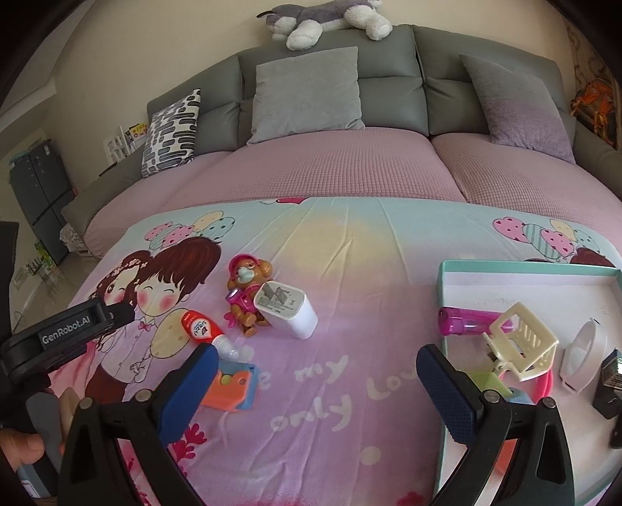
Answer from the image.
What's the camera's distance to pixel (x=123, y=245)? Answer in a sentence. I'd say 15.5 inches.
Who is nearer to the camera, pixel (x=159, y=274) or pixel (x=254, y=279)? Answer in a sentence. Pixel (x=254, y=279) is closest.
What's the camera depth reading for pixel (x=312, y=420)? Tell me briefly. Close to 5.9 inches.
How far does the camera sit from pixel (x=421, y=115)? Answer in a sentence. The depth is 26.4 inches.
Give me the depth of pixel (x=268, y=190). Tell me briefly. 17.4 inches, roughly.
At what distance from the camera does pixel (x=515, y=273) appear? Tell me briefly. Roughly 6.6 inches.
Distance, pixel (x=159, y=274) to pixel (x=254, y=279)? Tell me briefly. Around 7.0 inches, point to point.
